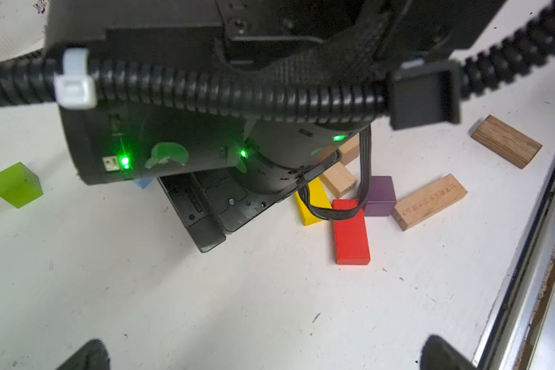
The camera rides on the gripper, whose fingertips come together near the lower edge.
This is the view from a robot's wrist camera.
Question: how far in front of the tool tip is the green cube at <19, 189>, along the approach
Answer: approximately 237 mm

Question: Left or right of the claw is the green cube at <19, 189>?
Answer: left

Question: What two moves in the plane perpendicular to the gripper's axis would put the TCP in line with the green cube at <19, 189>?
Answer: 267 mm left; 80 mm down

